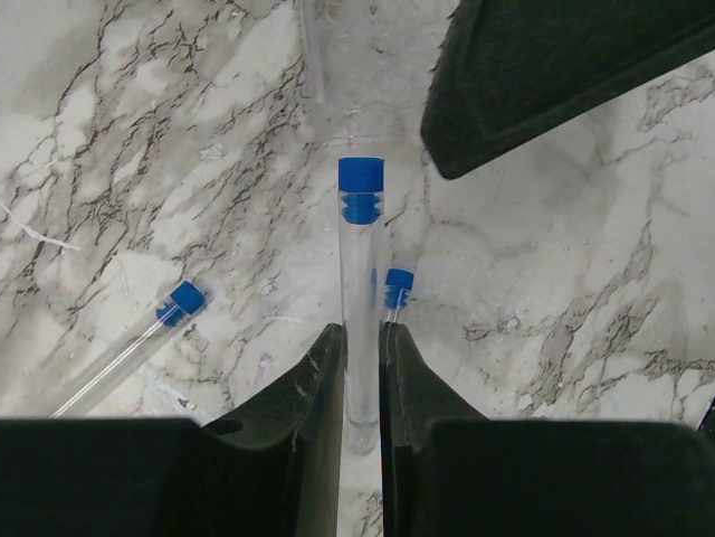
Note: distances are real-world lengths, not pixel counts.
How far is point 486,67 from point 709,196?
24.0 centimetres

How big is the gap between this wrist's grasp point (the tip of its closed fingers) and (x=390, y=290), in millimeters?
76

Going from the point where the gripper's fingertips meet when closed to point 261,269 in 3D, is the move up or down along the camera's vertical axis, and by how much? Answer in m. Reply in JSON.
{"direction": "up", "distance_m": 0.020}

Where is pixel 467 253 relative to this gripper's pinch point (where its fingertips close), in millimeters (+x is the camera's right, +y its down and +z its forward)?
(52, -28, 88)

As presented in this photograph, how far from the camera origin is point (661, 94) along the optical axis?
26.1 centimetres

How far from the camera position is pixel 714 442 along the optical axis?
0.769 feet

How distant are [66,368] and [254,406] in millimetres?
167

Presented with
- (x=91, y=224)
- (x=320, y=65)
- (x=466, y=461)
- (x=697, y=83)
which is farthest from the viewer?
(x=697, y=83)

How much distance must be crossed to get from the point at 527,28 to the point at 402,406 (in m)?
0.07

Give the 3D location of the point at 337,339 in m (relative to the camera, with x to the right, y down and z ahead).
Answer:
(-0.005, 0.019, 0.128)

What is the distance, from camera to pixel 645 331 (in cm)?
24.0

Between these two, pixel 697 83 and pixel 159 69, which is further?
pixel 697 83

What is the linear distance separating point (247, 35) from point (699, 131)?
252 millimetres

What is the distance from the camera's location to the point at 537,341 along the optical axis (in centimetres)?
23.4

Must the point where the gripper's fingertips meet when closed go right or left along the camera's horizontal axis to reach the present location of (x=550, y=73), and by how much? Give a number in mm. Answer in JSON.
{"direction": "right", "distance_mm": 31}

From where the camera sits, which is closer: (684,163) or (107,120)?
(107,120)

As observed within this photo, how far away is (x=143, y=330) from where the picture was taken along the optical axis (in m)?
0.22

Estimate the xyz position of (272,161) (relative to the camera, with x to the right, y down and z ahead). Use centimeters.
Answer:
(-4.0, -5.1, 23.5)

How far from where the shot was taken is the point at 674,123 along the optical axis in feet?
0.85

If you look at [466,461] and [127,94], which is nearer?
[466,461]

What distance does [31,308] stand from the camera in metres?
0.22

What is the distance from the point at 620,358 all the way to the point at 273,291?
0.18m

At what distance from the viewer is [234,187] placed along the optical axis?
0.23 meters

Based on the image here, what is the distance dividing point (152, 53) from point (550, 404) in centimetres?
25.6

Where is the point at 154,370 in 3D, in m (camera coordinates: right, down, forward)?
(-0.088, 0.045, 0.217)

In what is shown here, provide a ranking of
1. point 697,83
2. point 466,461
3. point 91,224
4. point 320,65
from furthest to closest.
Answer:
1. point 697,83
2. point 320,65
3. point 91,224
4. point 466,461

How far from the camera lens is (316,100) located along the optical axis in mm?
242
